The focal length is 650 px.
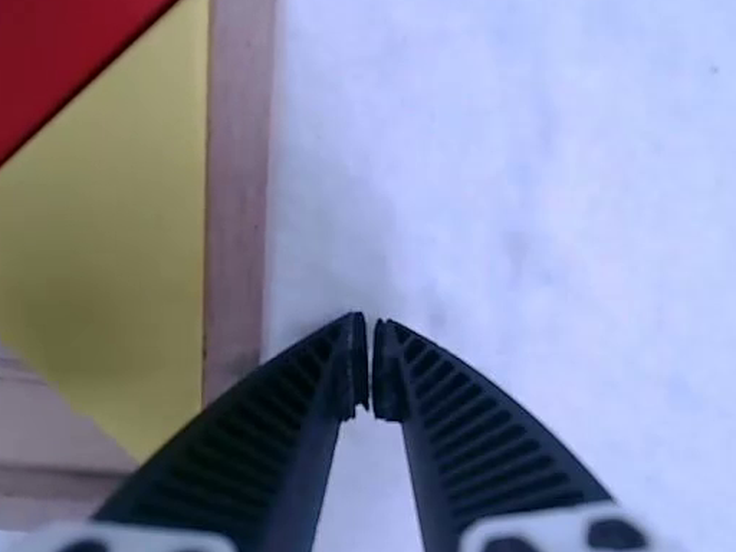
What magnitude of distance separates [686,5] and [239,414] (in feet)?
0.30

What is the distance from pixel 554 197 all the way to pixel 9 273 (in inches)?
3.62

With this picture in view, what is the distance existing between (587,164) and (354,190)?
0.131ft

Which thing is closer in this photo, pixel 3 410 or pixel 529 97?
pixel 529 97

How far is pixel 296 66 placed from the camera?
104mm

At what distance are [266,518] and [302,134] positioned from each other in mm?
59

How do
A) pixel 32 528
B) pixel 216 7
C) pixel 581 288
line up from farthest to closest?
pixel 32 528
pixel 581 288
pixel 216 7

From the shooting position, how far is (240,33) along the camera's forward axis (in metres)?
0.10

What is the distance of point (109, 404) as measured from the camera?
0.394ft

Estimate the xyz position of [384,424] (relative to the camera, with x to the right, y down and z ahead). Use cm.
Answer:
(0.3, 3.0, 13.1)

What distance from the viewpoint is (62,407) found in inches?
5.18

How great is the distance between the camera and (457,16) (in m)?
0.10

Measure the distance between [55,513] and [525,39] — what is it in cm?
12.9

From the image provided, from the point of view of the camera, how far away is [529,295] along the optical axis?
117 mm

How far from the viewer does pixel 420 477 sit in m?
0.09

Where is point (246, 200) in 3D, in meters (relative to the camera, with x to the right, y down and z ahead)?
(-0.019, -0.012, 0.105)

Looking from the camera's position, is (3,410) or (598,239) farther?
(3,410)

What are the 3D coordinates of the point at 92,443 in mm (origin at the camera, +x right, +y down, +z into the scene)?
(-55, 33, 134)

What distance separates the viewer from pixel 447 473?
0.09 metres

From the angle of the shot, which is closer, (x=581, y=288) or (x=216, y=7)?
(x=216, y=7)

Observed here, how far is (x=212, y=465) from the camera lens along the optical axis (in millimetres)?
89

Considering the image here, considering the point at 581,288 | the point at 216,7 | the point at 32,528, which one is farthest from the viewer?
the point at 32,528

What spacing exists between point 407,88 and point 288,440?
5.8cm
